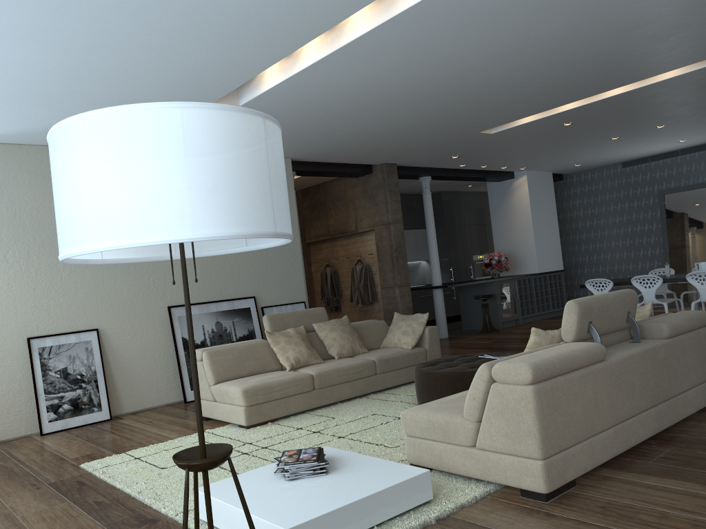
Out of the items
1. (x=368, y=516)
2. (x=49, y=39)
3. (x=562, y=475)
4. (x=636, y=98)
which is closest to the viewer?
(x=368, y=516)

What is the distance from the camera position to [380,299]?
1014 centimetres

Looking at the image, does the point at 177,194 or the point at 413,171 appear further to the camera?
the point at 413,171

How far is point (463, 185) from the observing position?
1341cm

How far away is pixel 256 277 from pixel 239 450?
3.63 metres

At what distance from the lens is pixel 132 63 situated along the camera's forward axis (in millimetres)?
4552

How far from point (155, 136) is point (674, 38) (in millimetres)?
5282

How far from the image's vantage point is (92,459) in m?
4.92

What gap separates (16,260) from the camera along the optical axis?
6.25 m

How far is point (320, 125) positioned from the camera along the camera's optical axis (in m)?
6.97

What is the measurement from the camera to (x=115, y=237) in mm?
1576

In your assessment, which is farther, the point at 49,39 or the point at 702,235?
the point at 702,235

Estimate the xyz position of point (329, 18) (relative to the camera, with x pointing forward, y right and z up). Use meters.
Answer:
(4.17, -0.16, 1.67)

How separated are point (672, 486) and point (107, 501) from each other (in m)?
3.25

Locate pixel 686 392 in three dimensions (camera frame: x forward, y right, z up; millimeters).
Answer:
(4128, 2251, -868)

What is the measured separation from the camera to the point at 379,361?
20.7 ft

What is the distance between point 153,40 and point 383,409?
354 cm

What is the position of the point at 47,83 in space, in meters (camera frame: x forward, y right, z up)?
(4.78, -2.38, 1.41)

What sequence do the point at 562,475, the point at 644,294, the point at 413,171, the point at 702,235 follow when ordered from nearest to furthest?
1. the point at 562,475
2. the point at 644,294
3. the point at 413,171
4. the point at 702,235

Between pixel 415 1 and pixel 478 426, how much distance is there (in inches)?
108

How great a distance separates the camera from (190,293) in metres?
7.42

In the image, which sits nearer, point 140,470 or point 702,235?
point 140,470

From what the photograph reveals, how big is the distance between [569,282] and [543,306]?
5.50ft
